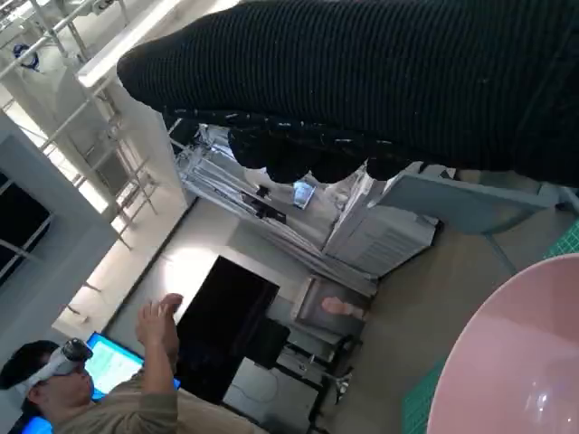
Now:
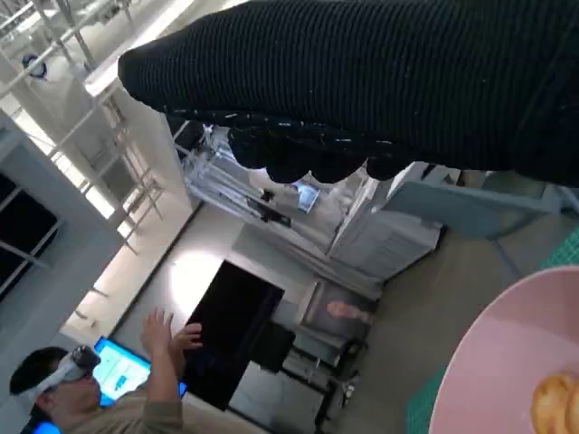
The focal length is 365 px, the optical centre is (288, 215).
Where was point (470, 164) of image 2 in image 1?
on the gripper
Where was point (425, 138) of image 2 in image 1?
on the gripper
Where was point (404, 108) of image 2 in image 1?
on the gripper
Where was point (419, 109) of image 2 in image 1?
on the gripper
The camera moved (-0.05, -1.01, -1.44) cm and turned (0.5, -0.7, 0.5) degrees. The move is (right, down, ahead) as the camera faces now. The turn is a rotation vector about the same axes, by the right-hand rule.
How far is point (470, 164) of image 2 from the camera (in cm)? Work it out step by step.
In image 1: it moves with the camera, so can't triangulate
Depth by eye ≈ 7.0 cm
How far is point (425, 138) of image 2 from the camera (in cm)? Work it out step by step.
In image 1: it moves with the camera, so can't triangulate
Depth by eye ≈ 7.0 cm
